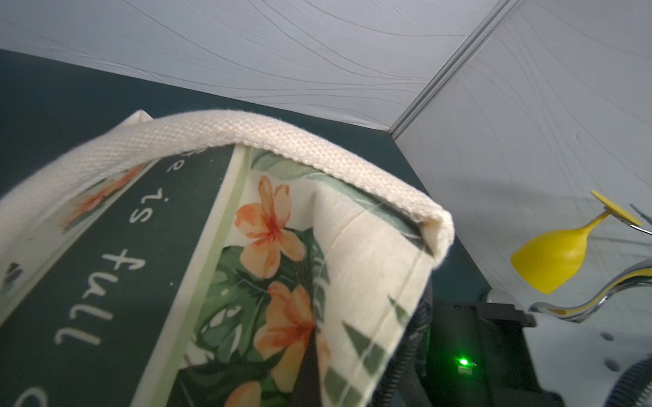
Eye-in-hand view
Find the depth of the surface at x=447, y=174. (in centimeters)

Approx. 73.8 centimeters.

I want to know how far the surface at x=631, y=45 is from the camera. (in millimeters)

Approx. 474 millimeters.

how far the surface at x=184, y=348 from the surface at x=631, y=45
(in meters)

Approx. 0.783 meters.

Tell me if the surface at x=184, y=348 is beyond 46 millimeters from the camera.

Yes.

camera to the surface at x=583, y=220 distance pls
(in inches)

Approx. 21.1 inches.

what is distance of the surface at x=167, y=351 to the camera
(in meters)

Approx. 0.089 meters.

